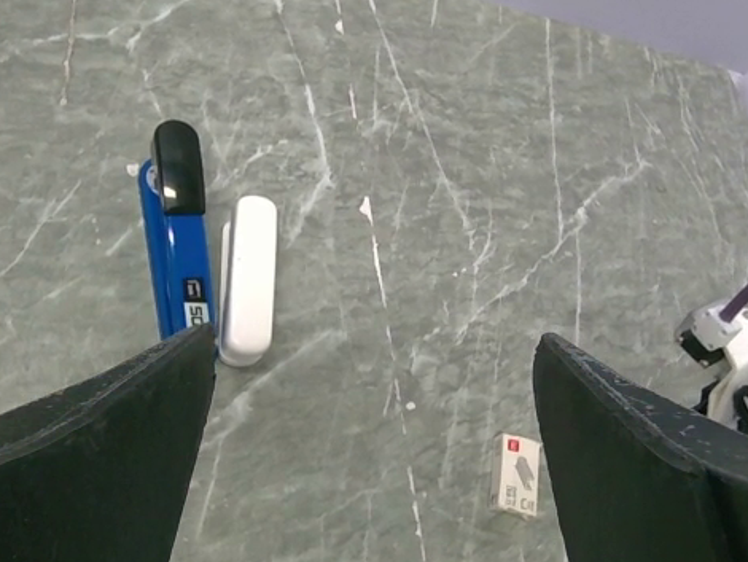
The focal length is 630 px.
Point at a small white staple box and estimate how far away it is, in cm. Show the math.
Position in the image: (518, 454)
Edges: (513, 512), (518, 436)
Span in the image = sqrt((518 - 513)**2 + (512 - 436)**2) = 76 px
Physical span ~ 5.3 cm
Depth = focal length * physical span / span in the image = 630 * 5.3 / 76 = 43.9 cm
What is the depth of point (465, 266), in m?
0.524
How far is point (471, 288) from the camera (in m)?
0.517
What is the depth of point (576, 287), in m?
0.569
